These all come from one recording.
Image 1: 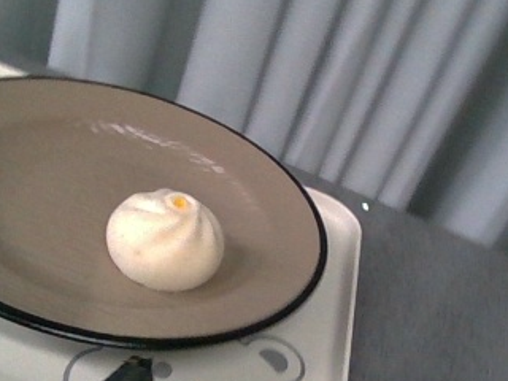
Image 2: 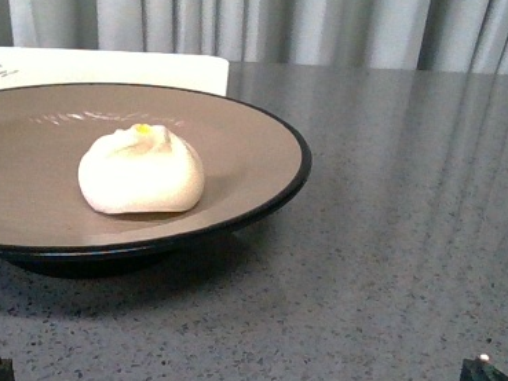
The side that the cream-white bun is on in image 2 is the left.
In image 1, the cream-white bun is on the left.
